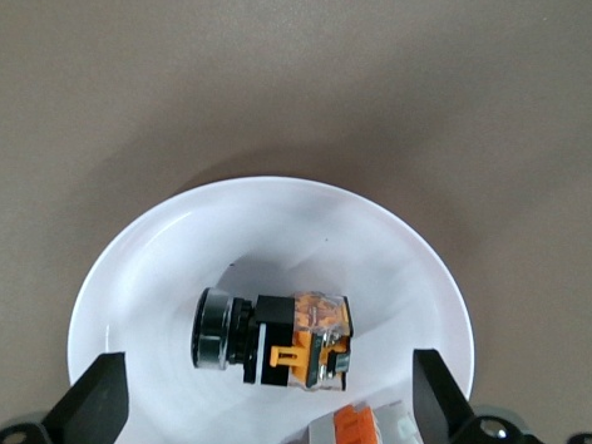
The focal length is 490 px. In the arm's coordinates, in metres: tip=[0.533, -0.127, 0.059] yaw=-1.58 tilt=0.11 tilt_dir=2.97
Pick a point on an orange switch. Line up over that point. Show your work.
Orange switch: pixel (272, 336)
Going straight down, the gripper lands at: (279, 274)
Error right in the picture ≈ -0.001 m
Error up in the picture ≈ -0.014 m
Picture right, in the arm's axes = (cos(yaw), sin(yaw)) = (cos(-1.58), sin(-1.58)) = (-0.009, -1.000)
Picture up, in the arm's axes = (-sin(yaw), cos(yaw)) = (1.000, -0.009)
Move = error right · picture right + error up · picture up = -0.001 · (-0.009, -1.000) + (-0.014) · (1.000, -0.009) = (-0.014, 0.001) m
Goal = tip + move = (0.533, -0.127) + (-0.014, 0.001) = (0.519, -0.126) m
Length of the move = √((-0.014)² + 0.001²) = 0.014 m
Lined up to begin with (within 0.02 m)? 0.014 < 0.02, so yes
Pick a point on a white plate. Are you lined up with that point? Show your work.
White plate: pixel (272, 236)
Going straight down, the gripper lands at: (279, 274)
Error right in the picture ≈ -0.002 m
Error up in the picture ≈ 0.021 m
Picture right, in the arm's axes = (cos(yaw), sin(yaw)) = (cos(-1.58), sin(-1.58)) = (-0.009, -1.000)
Picture up, in the arm's axes = (-sin(yaw), cos(yaw)) = (1.000, -0.009)
Move = error right · picture right + error up · picture up = -0.002 · (-0.009, -1.000) + 0.021 · (1.000, -0.009) = (0.021, 0.002) m
Goal = tip + move = (0.533, -0.127) + (0.021, 0.002) = (0.554, -0.125) m
Length of the move = √(0.021² + 0.002²) = 0.021 m
Lined up (within 0.02 m)? 0.021 ≥ 0.02, so no
